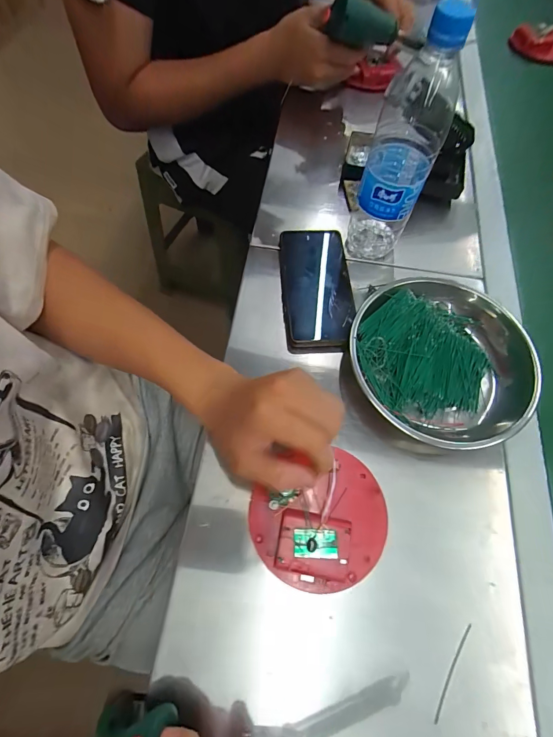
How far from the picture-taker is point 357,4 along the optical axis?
1.627ft

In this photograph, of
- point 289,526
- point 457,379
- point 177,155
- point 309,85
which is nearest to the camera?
point 289,526

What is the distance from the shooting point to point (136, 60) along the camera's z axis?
0.56m

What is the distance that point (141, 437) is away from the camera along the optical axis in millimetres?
421

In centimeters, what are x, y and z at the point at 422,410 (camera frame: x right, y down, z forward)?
(15.2, 4.5, 36.1)

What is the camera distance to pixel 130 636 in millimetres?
373

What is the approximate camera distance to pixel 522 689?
0.879ft

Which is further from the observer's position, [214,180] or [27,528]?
[214,180]

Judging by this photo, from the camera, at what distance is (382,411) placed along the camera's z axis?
329mm

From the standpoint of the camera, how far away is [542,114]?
80.6cm

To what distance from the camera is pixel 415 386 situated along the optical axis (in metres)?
0.36

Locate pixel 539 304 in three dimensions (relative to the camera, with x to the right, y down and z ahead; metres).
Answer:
(0.413, -0.099, 0.548)

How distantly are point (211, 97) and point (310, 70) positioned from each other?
0.20 m

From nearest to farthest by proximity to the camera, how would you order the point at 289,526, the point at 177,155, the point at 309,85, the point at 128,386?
the point at 289,526
the point at 128,386
the point at 309,85
the point at 177,155

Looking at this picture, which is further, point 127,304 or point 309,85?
point 309,85

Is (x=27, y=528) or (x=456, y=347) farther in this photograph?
(x=456, y=347)

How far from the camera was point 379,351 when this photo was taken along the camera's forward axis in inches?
14.35

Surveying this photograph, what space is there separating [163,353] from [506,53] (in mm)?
942

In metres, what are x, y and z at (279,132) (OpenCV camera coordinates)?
(0.006, -0.427, 0.648)

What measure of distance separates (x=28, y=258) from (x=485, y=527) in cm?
47.4

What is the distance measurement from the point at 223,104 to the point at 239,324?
71.7 cm

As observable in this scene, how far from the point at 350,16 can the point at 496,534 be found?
0.66 meters

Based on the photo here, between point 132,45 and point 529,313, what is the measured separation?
2.402 feet
